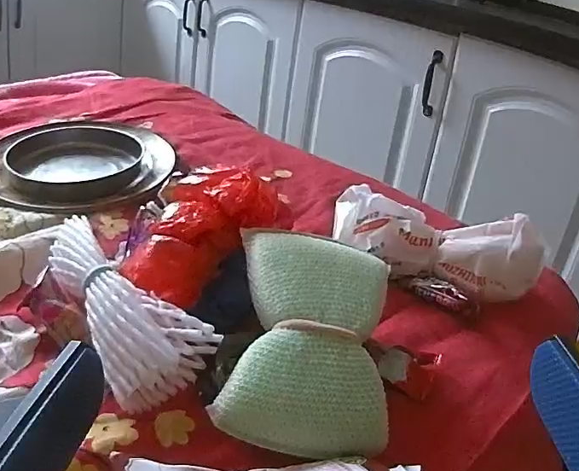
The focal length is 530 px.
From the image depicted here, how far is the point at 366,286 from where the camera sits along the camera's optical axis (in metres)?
0.29

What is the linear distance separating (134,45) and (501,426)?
1694mm

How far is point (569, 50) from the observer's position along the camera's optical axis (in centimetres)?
72.7

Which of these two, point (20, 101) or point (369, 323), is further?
point (20, 101)

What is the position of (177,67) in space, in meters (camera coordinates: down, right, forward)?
(-0.505, -0.343, 1.516)

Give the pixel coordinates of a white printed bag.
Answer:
(440, 244)

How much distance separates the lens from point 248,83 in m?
1.32

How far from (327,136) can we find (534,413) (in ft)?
3.15

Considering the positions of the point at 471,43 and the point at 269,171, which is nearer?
the point at 269,171

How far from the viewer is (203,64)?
1430mm

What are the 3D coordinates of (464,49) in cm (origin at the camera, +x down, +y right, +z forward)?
(-33.6, 31.8, 87.8)

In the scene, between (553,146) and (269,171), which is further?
(553,146)

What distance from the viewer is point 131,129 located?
0.54m

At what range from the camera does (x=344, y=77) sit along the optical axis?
109.7 cm

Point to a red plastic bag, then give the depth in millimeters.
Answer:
(210, 223), 304 millimeters

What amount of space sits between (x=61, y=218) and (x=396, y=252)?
0.26m

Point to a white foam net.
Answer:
(133,325)

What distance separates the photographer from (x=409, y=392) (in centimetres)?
28.8

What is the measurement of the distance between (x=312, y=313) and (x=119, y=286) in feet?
0.34

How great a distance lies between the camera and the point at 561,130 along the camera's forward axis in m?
0.80

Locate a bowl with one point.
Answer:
(73,167)

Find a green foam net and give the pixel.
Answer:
(312,346)
